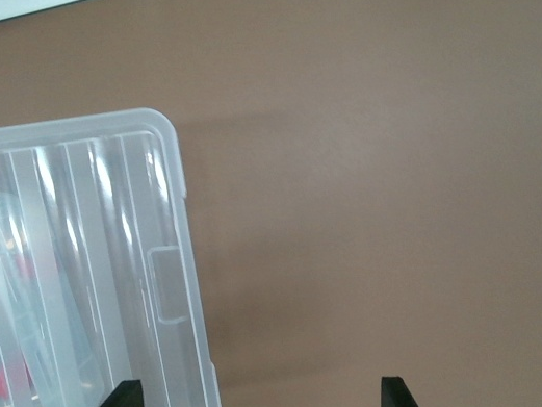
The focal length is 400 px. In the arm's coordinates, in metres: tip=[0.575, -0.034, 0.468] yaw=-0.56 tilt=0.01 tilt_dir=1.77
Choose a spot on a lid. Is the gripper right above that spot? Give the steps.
Lid: at (89, 279)
Spot straight below the gripper: (282, 246)
Gap right in the image ≈ -0.223 m
Gap up in the image ≈ -0.017 m
Image right, in the arm's axes = (cos(yaw), sin(yaw)) = (cos(-0.56), sin(-0.56)) = (0.847, -0.531)
Image up, in the arm's axes = (-sin(yaw), cos(yaw)) = (0.531, 0.847)
Move = gap right × image right + gap up × image up = -0.223 × (0.847, -0.531) + (-0.017) × (0.531, 0.847) = (-0.198, 0.104) m
Target = tip + move = (0.575, -0.034) + (-0.198, 0.104) = (0.377, 0.070) m
Length of the move = √((-0.198)² + 0.104²) = 0.224 m
Lined up (within 0.02 m)? 0.224 ≥ 0.02, so no
